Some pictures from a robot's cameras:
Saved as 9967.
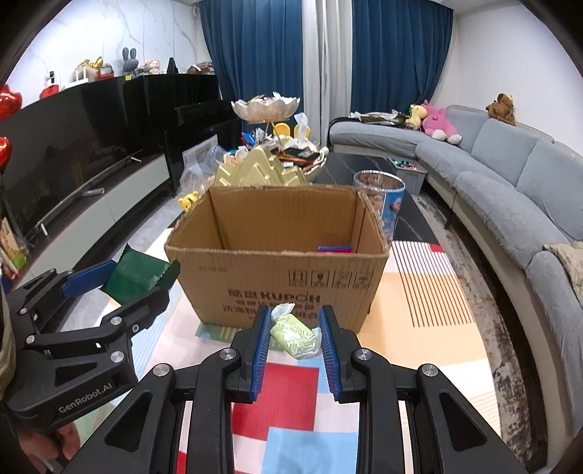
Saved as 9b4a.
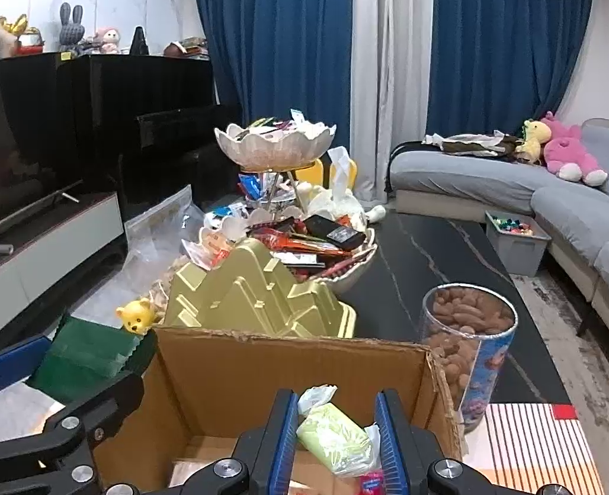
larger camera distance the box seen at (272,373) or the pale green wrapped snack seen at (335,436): the box
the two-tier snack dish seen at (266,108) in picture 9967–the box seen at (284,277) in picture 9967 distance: 19 inches
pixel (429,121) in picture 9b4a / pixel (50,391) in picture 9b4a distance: 104 inches
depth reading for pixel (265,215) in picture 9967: 14 inches
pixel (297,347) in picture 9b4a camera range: 11 inches
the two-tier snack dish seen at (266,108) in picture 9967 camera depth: 19 inches
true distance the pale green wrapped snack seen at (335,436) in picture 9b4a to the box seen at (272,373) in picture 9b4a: 7 inches
